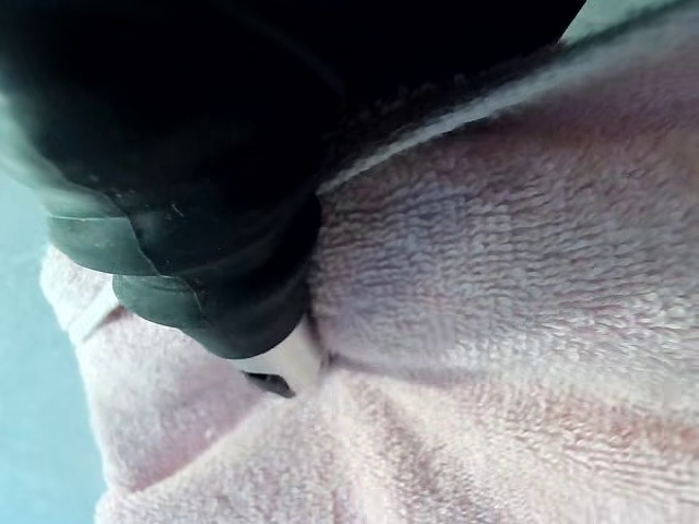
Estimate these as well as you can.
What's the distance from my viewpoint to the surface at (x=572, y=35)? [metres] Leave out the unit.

0.070

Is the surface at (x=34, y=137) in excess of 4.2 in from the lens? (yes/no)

No

